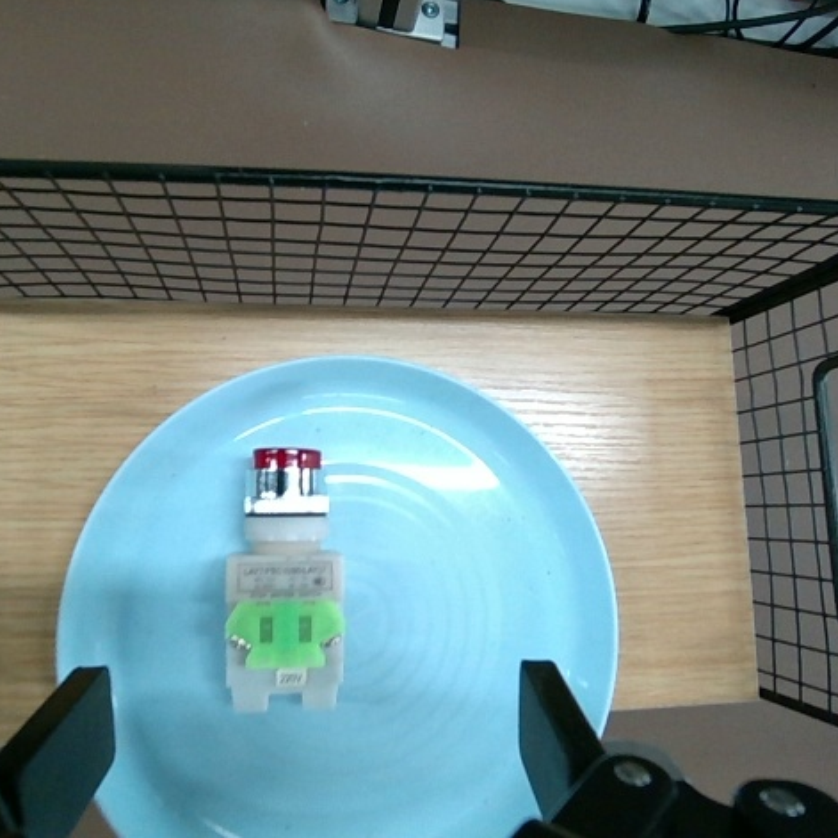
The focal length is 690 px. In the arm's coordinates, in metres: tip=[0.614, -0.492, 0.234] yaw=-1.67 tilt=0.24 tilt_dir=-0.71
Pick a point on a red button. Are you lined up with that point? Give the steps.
Red button: pixel (282, 580)
Going straight down, the gripper lands at: (307, 634)
Gap right in the image ≈ -0.008 m
Gap up in the image ≈ 0.016 m
Image right, in the arm's axes = (cos(yaw), sin(yaw)) = (cos(-1.67), sin(-1.67)) = (-0.099, -0.995)
Image up, in the arm's axes = (-sin(yaw), cos(yaw)) = (0.995, -0.099)
Move = gap right × image right + gap up × image up = -0.008 × (-0.099, -0.995) + 0.016 × (0.995, -0.099) = (0.017, 0.006) m
Goal = tip + move = (0.614, -0.492) + (0.017, 0.006) = (0.631, -0.486) m
Length of the move = √(0.017² + 0.006²) = 0.018 m
Lined up (within 0.02 m)? 0.018 < 0.02, so yes
